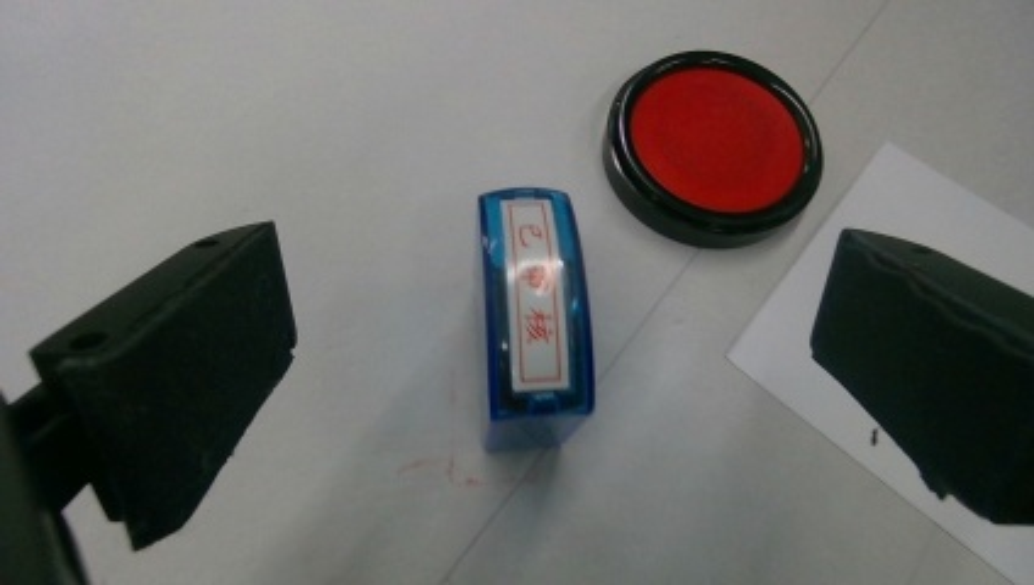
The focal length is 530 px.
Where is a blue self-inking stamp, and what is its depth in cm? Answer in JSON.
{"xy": [537, 298], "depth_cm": 9.7}
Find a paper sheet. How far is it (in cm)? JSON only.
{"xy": [905, 203], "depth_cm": 17.4}
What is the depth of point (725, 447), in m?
0.144
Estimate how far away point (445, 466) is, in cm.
14.0
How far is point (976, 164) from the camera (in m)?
0.181
